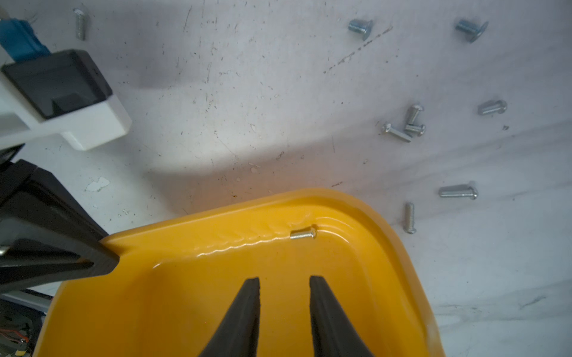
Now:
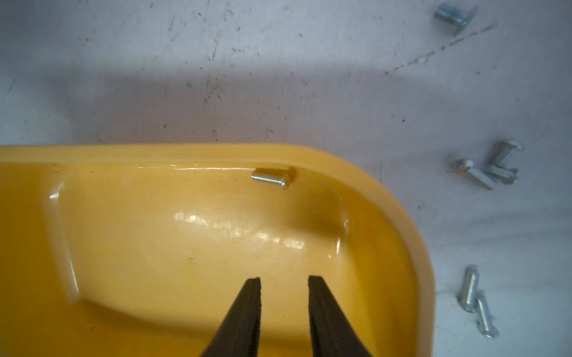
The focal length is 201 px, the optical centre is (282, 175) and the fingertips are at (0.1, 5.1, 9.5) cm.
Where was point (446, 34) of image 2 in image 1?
[359, 39]
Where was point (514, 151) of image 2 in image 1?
[419, 112]
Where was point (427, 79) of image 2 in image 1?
[353, 71]
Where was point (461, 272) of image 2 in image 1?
[402, 206]
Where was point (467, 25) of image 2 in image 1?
[370, 31]
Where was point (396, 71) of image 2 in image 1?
[331, 69]
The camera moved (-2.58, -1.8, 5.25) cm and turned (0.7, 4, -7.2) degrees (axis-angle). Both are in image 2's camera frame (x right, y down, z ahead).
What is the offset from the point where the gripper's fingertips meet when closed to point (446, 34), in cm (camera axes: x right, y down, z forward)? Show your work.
Same point in image 1: (359, 39)
Lens distortion: small
Corrected for the turn = (359, 39) rotated by (-0.7, -4, 7.2) degrees = (358, 56)
Parallax in x = 358 − 446 = -88 px
Pixels from centre = 358 − 282 = 76 px
Depth = (focal length × move right − pixels from centre × move ahead) ÷ parallax = (201 × (-2.58) − 76 × 5.25) ÷ (-88) = (-518.58 − 399) ÷ (-88) = -917.58 ÷ (-88) = 10.4 cm
Right of the camera ≈ 8.5 cm
Down from the camera ≈ -6.9 cm
Offset = (right, down, depth) − fingertips = (8.5, -6.9, 10.4) − (0.1, 5.1, 9.5) = (8.4, -12.0, 0.9) cm
Between the fingers? no
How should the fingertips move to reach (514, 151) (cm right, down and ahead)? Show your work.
Same point in image 1: (419, 112)
Lens distortion: small
Corrected for the turn = (419, 112) rotated by (-0.7, -4, 7.2) degrees = (405, 133)
Parallax in x = 405 − 514 = -109 px
Pixels from centre = 405 − 282 = 123 px
Depth = (focal length × move right − pixels from centre × move ahead) ÷ parallax = (201 × (-2.58) − 123 × 5.25) ÷ (-109) = (-518.58 − 645.75) ÷ (-109) = -1164.33 ÷ (-109) = 10.7 cm
Right of the camera = (x − centre x) × depth ÷ focal length = (514 − 282) × 10.7 ÷ 201 = 12.4 cm
Down from the camera = (y − centre y) × depth ÷ focal length = (151 − 175) × 10.7 ÷ 201 = -1.3 cm
Offset = (right, down, depth) − fingertips = (12.4, -1.3, 10.7) − (0.1, 5.1, 9.5) = (12.3, -6.4, 1.2) cm
Between the fingers? no
